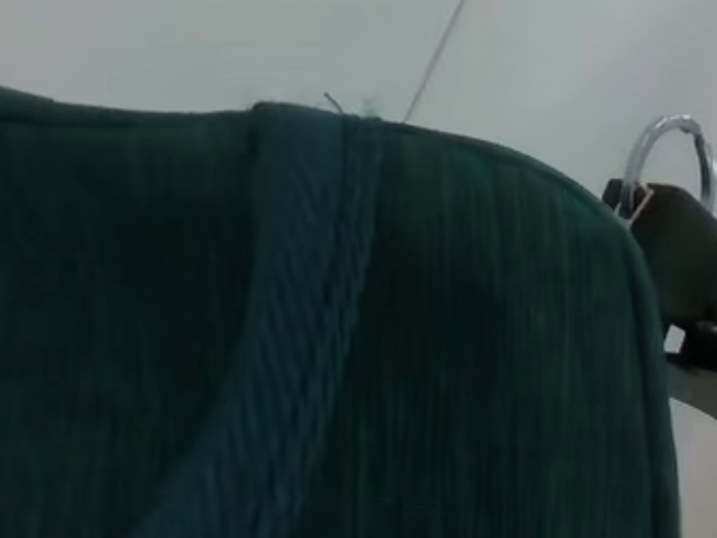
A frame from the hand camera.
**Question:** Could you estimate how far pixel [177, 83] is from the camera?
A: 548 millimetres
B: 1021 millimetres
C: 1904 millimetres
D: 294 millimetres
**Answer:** A

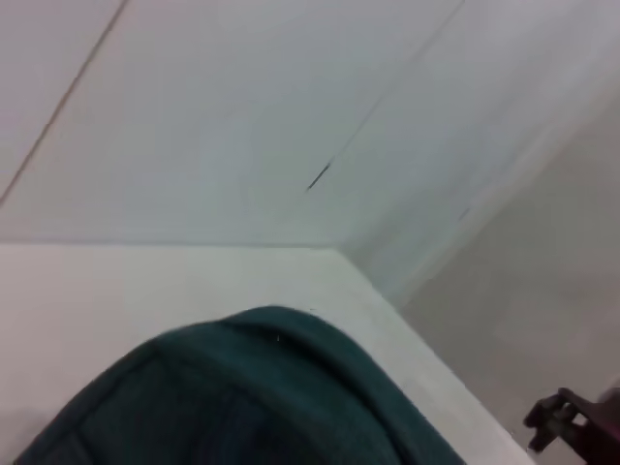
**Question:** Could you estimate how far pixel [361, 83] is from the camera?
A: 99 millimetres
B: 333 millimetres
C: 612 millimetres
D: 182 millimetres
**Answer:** C

